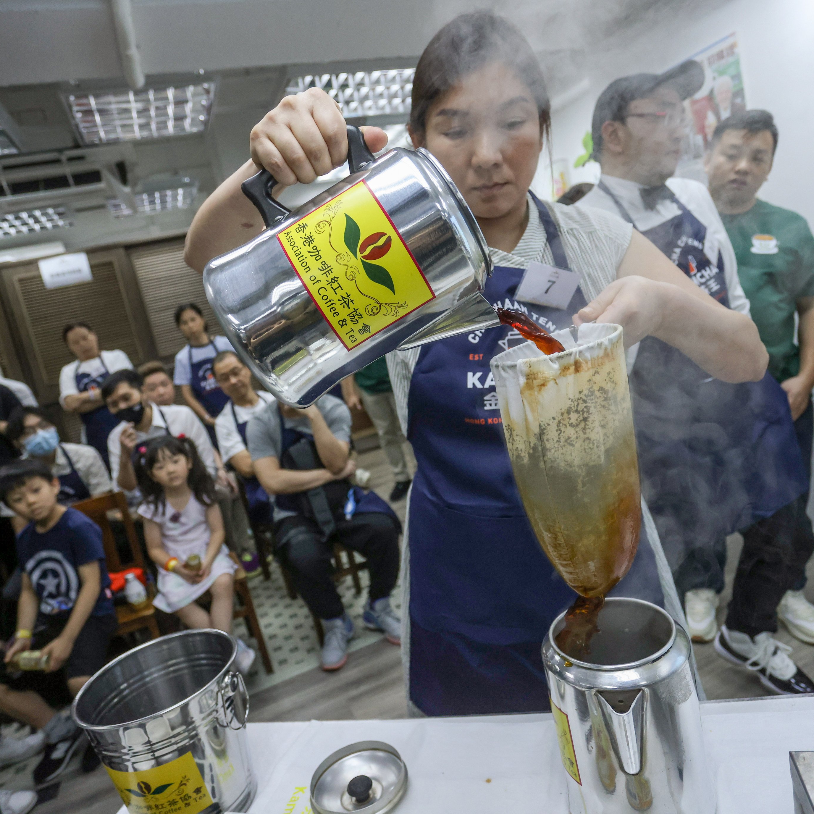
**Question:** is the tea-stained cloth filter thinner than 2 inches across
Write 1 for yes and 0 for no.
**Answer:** 0

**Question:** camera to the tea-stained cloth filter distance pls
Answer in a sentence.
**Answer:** The tea-stained cloth filter sits about 28.9 inches away.

